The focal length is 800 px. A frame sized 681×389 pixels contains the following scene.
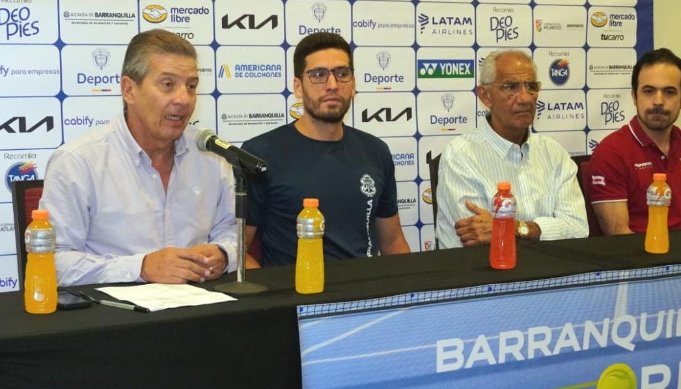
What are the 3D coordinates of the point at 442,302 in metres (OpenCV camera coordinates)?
(0.25, 0.27, 1.98)

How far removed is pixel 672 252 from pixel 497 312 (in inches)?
28.5

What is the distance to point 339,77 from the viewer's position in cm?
294

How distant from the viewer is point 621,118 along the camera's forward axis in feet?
14.7

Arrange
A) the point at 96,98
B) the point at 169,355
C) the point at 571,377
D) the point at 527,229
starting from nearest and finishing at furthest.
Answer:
the point at 169,355, the point at 571,377, the point at 527,229, the point at 96,98

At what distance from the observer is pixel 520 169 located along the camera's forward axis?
10.3 ft

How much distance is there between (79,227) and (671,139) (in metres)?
2.43

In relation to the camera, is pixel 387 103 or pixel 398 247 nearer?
pixel 398 247

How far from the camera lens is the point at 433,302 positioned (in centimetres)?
196

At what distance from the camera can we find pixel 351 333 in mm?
1884

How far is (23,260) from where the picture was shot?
253 centimetres

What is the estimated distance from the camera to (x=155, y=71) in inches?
94.1

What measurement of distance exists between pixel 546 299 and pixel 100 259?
1.22 meters

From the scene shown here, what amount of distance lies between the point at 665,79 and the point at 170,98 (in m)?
2.08

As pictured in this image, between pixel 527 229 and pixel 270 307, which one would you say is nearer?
pixel 270 307

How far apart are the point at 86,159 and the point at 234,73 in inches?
60.6

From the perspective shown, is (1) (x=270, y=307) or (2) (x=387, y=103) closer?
(1) (x=270, y=307)

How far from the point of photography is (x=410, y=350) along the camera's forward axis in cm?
194

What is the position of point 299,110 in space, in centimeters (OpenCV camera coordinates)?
(-20, -41, 396)

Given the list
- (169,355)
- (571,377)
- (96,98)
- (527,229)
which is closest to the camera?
(169,355)

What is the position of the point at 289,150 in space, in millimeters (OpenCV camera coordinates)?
(-184, -159, 2895)

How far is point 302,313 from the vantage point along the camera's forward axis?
1833mm

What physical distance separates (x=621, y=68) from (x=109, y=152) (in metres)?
3.10
